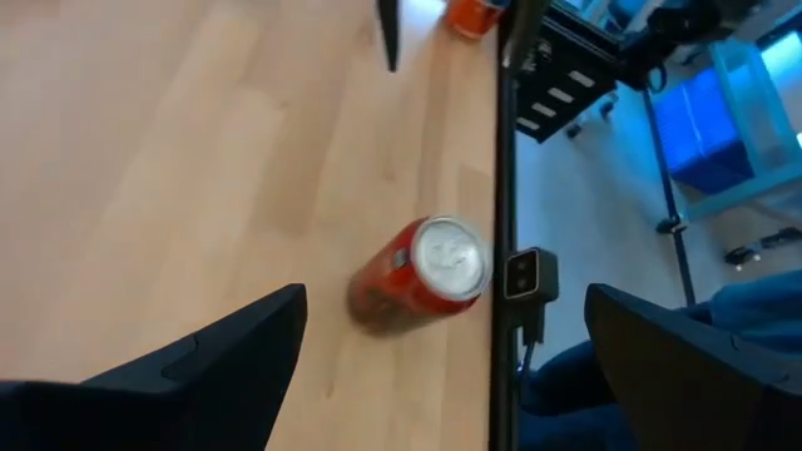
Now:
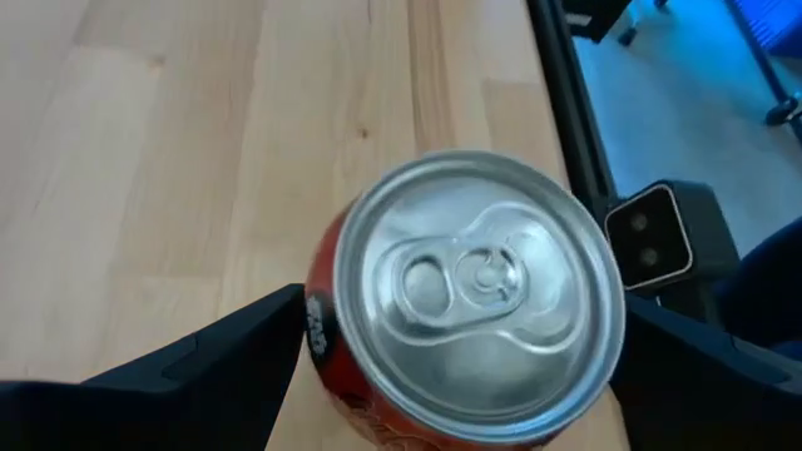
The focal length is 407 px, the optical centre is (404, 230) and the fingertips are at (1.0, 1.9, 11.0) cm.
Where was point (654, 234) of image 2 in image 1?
[526, 273]
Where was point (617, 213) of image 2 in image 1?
[513, 258]
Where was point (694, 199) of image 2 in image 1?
[547, 260]
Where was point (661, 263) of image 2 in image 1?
[524, 287]
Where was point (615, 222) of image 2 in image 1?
[511, 263]
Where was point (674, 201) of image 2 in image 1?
[537, 259]
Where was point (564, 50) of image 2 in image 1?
[509, 159]
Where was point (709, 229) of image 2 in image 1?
[549, 276]
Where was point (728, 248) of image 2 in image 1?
[554, 287]
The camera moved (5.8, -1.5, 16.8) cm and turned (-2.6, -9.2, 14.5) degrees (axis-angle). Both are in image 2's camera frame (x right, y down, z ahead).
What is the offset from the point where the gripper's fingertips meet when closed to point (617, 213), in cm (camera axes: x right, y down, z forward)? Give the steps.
Match in image 1: (513, 258)
Lens distortion: small, but the shift is too small to rely on once the turn is undone
Depth by eye ≈ 21.6 cm
Right of the camera = (x - centre x) · depth / focal length = (617 - 404) · 21.6 / 407 = 11.3 cm
Down from the camera = (y - centre y) · depth / focal length = (213 - 230) · 21.6 / 407 = -0.9 cm
From the fingertips = (right, down, depth) - fingertips = (11.3, -0.9, 21.6) - (1.0, 1.9, 11.0) = (10.3, -2.8, 10.6) cm
Between the fingers? no
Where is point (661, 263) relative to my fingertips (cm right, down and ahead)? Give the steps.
Match in image 1: (524, 287)
Lens distortion: small
Corrected for the turn = (524, 287) rotated by (2.6, 9.2, -14.5) degrees = (607, 229)
Shift in x = 607 - 661 = -54 px
Pixels from centre = 607 - 404 = 203 px
Depth = (focal length · move right - pixels from centre · move ahead) / shift = (407 · 5.8 - 203 · 16.8) / (-54) = (2360.6 - 3410.4) / (-54) = -1049.8 / (-54) = 19.4 cm
Right of the camera ≈ 12.4 cm
Down from the camera ≈ 1.6 cm
From the fingertips = (right, down, depth) - fingertips = (12.4, 1.6, 19.4) - (1.0, 1.9, 11.0) = (11.4, -0.3, 8.4) cm
Between the fingers? no
